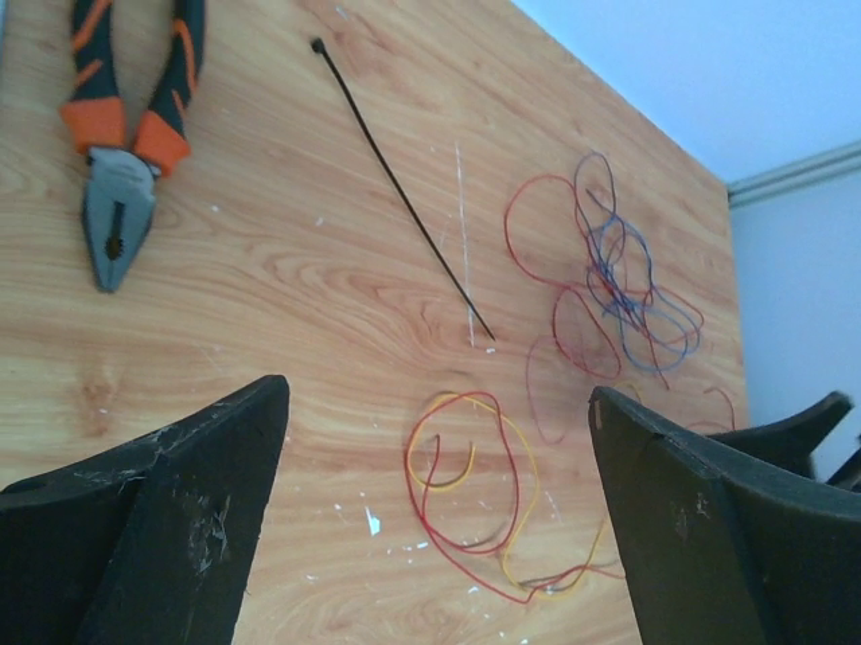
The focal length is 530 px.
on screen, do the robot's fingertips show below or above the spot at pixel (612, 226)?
below
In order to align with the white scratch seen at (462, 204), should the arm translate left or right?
right
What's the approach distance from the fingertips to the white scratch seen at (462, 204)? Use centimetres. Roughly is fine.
26 centimetres
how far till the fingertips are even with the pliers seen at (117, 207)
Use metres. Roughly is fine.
0.11 metres
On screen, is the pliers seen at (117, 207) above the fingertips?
yes
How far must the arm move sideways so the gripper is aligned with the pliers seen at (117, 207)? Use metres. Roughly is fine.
left: 0.15 metres
